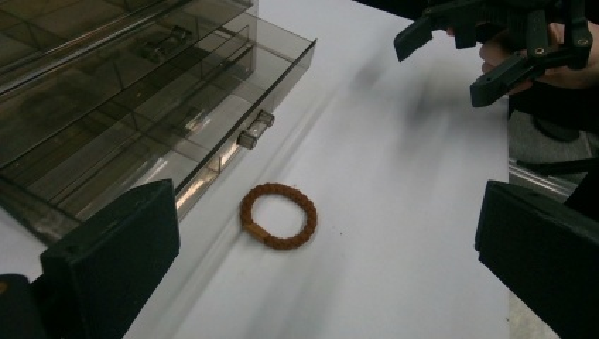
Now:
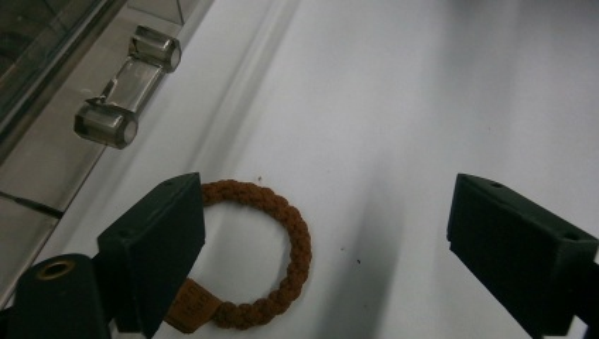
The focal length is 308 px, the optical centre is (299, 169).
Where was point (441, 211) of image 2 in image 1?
[389, 218]
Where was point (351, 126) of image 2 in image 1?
[344, 171]
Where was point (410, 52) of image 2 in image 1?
[381, 140]
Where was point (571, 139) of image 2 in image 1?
[472, 195]
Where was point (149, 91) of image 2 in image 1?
[262, 131]
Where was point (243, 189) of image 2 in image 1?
[286, 188]
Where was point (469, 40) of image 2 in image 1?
[417, 138]
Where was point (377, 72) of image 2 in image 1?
[362, 148]
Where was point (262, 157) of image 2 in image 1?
[296, 178]
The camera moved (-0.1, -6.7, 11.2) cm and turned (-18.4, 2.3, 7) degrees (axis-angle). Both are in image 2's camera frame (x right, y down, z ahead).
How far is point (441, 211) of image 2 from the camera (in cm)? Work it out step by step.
Match in image 1: (389, 218)
Lens distortion: small
Corrected for the turn = (389, 218) rotated by (18.4, -2.3, -7) degrees = (375, 108)
Disparity in y = 108 - 211 = -103 px
Pixels from centre = 108 - 169 = -61 px
Depth = (focal length × move down - pixels from centre × move ahead) / disparity = (308 × (-6.7) - (-61) × 11.2) / (-103) = (-2063.6 - (-683.2)) / (-103) = -1380.4 / (-103) = 13.4 cm
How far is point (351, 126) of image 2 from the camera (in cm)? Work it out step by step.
Match in image 1: (344, 171)
Lens distortion: small
Corrected for the turn = (344, 171) rotated by (18.4, -2.3, -7) degrees = (327, 64)
Disparity in y = 64 - 126 = -62 px
Pixels from centre = 64 - 169 = -105 px
Depth = (focal length × move down - pixels from centre × move ahead) / disparity = (308 × (-6.7) - (-105) × 11.2) / (-62) = (-2063.6 - (-1176)) / (-62) = -887.6 / (-62) = 14.3 cm
